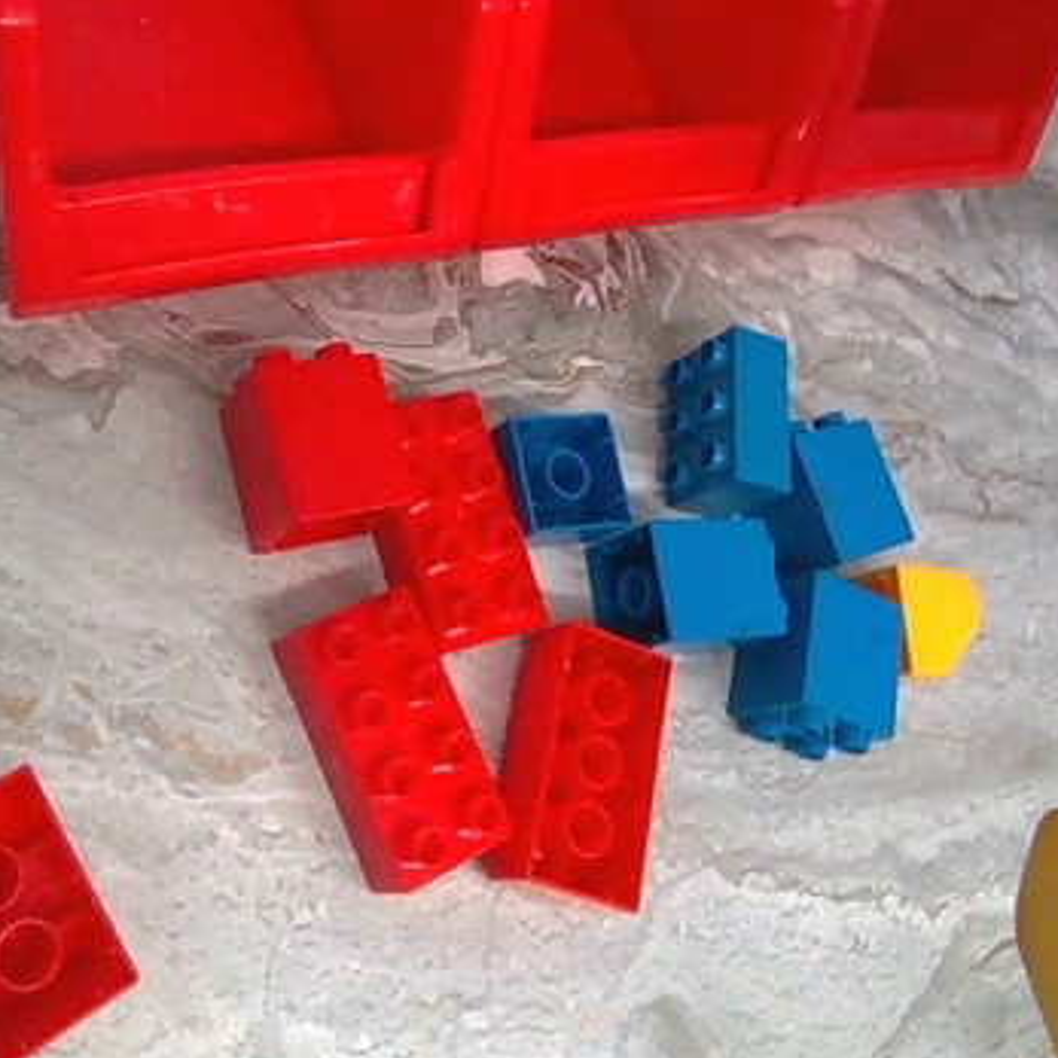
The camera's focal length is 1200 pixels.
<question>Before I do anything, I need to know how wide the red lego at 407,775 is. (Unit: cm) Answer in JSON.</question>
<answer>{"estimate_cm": 3.4}</answer>
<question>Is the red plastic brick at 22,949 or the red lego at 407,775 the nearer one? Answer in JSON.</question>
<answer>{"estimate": "red plastic brick"}</answer>
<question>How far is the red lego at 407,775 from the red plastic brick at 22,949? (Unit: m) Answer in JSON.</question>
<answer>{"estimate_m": 0.089}</answer>
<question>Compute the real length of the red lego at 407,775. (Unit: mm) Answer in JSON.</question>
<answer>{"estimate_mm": 62}</answer>
